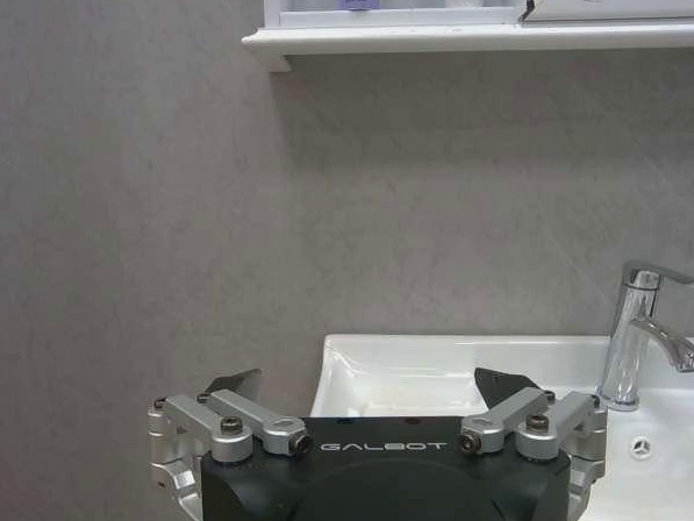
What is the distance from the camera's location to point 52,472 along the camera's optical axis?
74.5 centimetres

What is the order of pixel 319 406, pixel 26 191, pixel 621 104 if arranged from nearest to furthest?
pixel 319 406, pixel 621 104, pixel 26 191

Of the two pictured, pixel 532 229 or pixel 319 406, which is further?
pixel 532 229

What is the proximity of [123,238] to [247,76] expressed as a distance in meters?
0.29

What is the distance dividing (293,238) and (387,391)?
246 mm

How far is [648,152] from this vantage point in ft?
1.97

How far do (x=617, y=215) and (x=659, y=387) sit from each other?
24.8cm

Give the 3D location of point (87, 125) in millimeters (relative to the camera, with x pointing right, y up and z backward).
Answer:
(-358, 187, -628)

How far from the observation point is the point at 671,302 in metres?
0.64

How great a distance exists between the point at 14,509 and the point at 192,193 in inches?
25.34

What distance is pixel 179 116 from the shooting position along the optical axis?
62.1cm

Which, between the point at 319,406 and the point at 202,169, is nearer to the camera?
the point at 319,406

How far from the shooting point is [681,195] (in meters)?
0.61

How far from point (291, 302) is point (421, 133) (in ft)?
0.97

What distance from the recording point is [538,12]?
1.548ft

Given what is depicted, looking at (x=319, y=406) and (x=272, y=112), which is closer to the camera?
(x=319, y=406)

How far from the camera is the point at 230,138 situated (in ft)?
2.04

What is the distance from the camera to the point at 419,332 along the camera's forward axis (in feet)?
2.17

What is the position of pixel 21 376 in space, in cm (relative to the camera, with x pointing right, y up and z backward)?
(-51.7, -18.4, -71.0)

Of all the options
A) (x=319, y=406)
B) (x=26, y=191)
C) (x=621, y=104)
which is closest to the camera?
(x=319, y=406)

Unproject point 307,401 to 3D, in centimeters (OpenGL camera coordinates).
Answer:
(-6.1, -21.8, -69.6)

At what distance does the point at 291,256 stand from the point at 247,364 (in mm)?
184

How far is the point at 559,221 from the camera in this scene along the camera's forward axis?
2.044ft
